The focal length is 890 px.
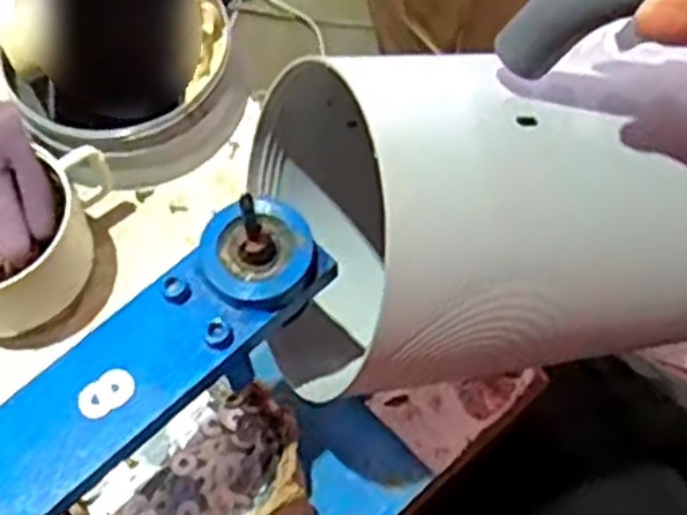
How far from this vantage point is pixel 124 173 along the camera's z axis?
1.971 ft

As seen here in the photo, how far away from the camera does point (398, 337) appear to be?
36.0 cm

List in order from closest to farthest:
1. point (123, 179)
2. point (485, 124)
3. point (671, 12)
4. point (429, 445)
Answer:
1. point (671, 12)
2. point (485, 124)
3. point (429, 445)
4. point (123, 179)

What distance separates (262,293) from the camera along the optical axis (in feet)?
1.236

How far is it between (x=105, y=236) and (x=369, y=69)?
28.9cm

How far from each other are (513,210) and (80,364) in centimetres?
19.2

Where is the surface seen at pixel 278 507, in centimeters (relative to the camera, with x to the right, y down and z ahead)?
(-3.4, 13.0, 45.9)

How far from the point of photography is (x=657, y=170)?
38.9cm

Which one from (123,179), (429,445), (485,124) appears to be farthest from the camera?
(123,179)

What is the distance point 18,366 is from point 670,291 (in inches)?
15.20

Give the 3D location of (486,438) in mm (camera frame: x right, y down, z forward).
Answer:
(86, 109, 534)

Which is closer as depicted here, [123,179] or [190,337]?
[190,337]

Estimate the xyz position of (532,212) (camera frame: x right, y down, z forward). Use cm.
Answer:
(7.6, -1.8, 36.3)

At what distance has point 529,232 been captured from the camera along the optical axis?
361 millimetres

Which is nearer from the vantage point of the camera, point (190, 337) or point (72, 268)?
point (190, 337)

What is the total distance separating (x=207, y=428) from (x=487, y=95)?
0.250 m

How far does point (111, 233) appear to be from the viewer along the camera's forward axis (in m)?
0.598

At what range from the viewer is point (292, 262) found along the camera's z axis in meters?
0.382

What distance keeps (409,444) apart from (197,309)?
211 mm

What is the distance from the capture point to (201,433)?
0.500 m

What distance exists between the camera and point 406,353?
1.210ft

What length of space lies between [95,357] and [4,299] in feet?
0.714

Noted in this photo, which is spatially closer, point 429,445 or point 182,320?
point 182,320
